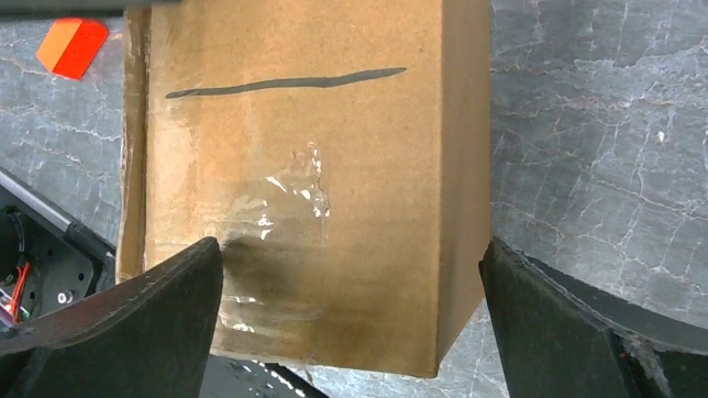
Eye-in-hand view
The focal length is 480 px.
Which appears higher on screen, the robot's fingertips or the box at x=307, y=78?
the box at x=307, y=78
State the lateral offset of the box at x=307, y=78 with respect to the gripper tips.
left by 14mm
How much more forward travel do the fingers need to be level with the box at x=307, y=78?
36mm
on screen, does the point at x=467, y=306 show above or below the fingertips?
below
